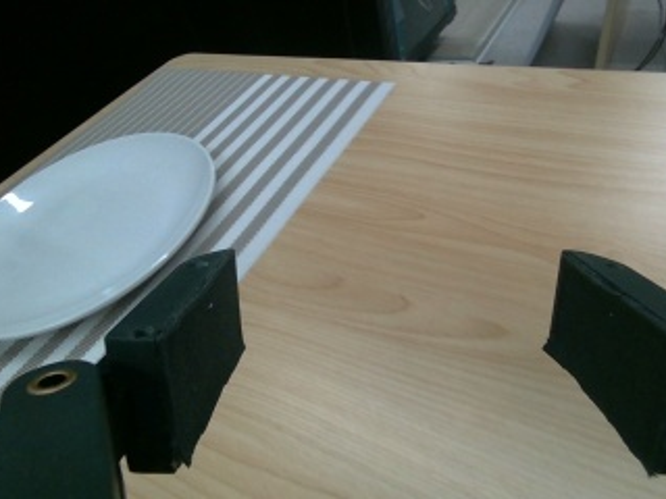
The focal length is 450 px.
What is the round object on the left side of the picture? It is a plain, glossy white plate.
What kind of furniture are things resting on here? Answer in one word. Table
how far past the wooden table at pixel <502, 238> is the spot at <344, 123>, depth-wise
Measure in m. 0.119 metres
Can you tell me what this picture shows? A white plate sits on a striped placemat on a light wood-grain surface, with dark gripper fingers reaching in from both sides.
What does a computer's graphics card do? It processes and renders the images that are shown on the screen.
